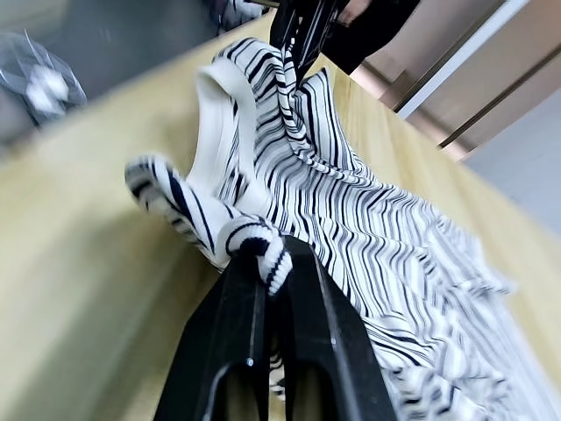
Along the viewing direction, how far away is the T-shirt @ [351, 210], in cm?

about 24.0 centimetres

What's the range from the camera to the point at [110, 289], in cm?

about 12.2 centimetres

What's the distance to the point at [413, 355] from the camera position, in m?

about 0.170 metres

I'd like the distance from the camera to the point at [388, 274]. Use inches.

about 8.6 inches

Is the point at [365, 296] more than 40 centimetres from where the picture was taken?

no

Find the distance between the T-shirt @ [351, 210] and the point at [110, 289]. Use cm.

about 18.9 centimetres

